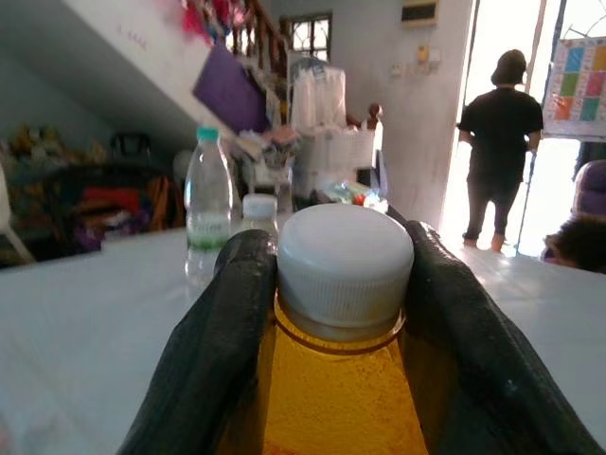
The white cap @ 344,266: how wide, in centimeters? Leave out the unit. 2.6
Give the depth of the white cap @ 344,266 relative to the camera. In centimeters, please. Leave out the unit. 6.9
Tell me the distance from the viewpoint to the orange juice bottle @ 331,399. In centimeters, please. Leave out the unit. 8.1
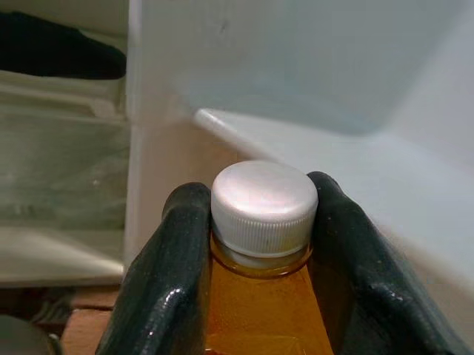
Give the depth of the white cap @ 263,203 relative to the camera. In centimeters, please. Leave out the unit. 7.1
